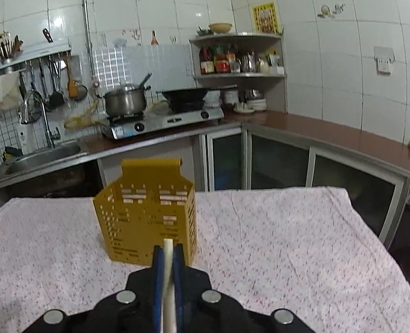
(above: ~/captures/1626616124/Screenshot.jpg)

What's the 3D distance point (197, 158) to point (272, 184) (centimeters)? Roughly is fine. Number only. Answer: 52
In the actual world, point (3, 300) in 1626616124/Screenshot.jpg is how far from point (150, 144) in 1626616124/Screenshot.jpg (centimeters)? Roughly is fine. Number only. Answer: 99
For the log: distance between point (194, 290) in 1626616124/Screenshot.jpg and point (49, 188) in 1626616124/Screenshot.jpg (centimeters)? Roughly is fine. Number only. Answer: 119
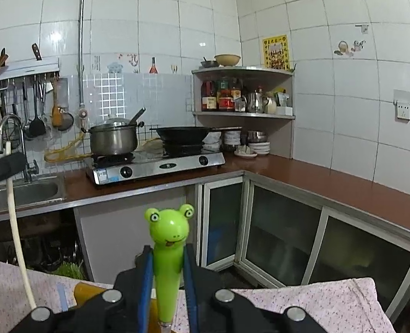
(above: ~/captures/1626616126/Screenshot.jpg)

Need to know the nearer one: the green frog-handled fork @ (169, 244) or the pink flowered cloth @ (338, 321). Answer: green frog-handled fork
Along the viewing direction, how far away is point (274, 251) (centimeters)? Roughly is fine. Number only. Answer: 126
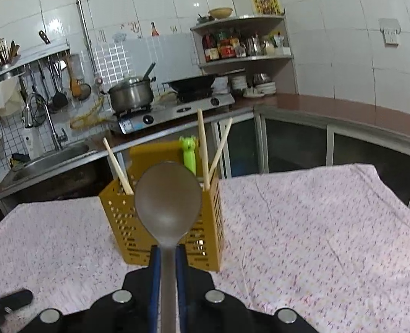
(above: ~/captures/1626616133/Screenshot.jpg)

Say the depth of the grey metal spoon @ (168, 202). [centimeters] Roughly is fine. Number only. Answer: 12
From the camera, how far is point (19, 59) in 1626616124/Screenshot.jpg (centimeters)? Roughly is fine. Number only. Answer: 101
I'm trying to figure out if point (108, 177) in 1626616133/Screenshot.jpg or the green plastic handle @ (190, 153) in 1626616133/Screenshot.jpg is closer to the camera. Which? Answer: green plastic handle @ (190, 153) in 1626616133/Screenshot.jpg
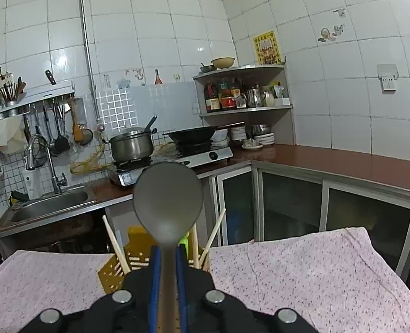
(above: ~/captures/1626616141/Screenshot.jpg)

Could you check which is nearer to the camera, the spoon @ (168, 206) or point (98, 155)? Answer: spoon @ (168, 206)
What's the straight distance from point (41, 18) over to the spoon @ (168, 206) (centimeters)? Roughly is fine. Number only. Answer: 186
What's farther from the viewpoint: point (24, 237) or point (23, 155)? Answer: point (23, 155)
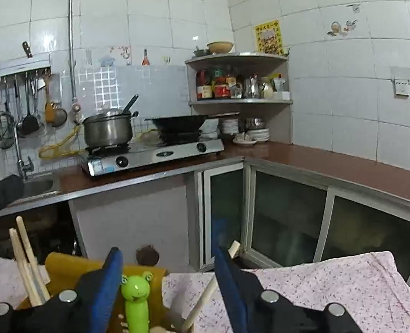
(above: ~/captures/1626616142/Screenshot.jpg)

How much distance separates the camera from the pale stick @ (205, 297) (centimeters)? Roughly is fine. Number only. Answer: 14
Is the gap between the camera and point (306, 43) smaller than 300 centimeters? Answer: Yes
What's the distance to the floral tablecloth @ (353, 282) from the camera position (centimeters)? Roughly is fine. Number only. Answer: 31
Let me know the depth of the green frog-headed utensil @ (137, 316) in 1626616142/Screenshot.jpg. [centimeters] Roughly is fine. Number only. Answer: 12
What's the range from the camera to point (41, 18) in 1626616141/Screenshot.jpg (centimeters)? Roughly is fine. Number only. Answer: 113
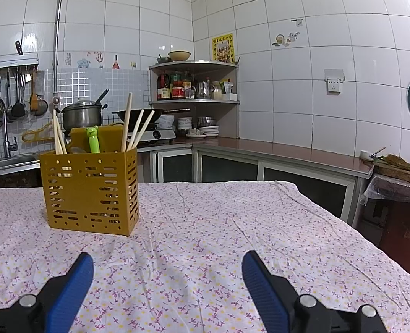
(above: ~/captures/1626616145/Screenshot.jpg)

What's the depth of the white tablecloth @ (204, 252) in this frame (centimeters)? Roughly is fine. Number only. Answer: 30
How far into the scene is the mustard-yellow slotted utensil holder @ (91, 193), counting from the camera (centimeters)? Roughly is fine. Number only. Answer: 33
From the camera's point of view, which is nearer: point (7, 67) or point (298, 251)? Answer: point (298, 251)
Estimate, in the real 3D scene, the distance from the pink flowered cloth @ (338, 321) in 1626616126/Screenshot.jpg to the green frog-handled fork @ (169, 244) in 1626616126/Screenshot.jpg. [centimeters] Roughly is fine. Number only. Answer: 41
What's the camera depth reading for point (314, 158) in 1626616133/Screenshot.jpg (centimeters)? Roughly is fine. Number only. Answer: 120
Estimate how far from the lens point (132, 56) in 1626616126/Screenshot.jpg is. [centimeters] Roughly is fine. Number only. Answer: 140
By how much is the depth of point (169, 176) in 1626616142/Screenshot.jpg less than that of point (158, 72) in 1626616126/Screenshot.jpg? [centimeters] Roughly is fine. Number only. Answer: 44
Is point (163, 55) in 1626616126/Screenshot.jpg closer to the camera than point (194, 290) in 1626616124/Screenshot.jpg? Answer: No
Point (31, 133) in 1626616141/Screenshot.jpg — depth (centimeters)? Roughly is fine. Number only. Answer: 120
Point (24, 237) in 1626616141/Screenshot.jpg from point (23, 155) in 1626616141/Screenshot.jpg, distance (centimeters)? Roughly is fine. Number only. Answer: 64
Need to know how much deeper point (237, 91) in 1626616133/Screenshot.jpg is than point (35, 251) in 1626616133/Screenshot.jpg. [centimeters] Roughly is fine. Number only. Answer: 150
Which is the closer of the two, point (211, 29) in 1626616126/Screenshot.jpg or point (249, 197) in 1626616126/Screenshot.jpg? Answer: point (249, 197) in 1626616126/Screenshot.jpg
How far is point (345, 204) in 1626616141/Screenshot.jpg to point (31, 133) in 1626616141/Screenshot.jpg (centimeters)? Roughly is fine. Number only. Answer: 184
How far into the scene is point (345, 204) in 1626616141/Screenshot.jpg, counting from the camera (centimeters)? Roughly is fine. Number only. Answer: 98
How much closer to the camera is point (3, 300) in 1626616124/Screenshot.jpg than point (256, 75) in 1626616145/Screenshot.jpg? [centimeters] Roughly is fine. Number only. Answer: 154
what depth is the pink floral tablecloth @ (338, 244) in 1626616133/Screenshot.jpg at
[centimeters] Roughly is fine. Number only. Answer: 31
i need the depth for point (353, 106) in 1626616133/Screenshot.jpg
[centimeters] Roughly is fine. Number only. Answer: 116
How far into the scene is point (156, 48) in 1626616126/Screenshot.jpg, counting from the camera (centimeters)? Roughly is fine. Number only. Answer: 149
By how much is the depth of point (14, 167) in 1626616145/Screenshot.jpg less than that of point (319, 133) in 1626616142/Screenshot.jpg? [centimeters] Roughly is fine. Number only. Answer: 66
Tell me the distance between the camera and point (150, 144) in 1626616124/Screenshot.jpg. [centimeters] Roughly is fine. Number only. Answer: 117
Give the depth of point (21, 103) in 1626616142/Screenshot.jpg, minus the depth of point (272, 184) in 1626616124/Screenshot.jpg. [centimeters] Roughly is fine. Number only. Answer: -50
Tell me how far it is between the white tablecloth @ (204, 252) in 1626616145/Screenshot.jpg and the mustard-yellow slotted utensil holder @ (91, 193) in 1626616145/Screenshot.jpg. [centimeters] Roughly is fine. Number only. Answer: 19
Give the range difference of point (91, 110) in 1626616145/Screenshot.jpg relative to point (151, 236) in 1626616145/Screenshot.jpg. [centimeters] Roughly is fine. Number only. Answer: 88
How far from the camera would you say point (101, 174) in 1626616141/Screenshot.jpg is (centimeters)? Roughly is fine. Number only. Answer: 150
